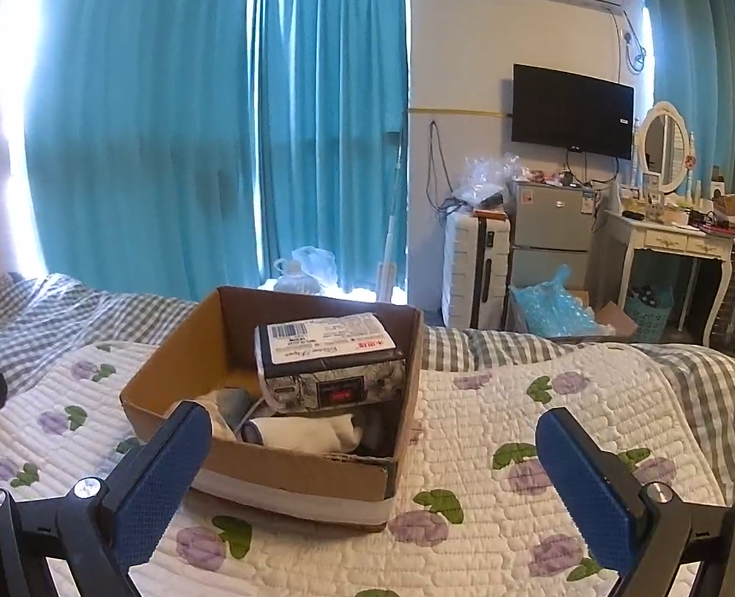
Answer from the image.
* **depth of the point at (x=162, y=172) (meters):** 1.39
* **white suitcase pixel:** (x=472, y=274)
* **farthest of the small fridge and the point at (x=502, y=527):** small fridge
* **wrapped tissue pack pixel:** (x=330, y=369)
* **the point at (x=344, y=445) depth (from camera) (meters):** 0.30
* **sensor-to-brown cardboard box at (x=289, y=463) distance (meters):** 0.23
